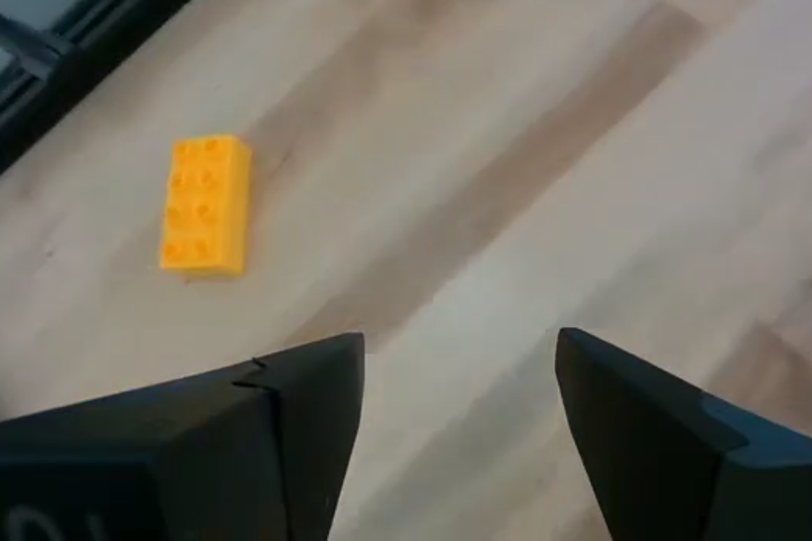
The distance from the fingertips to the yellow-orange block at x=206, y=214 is 0.18 m.
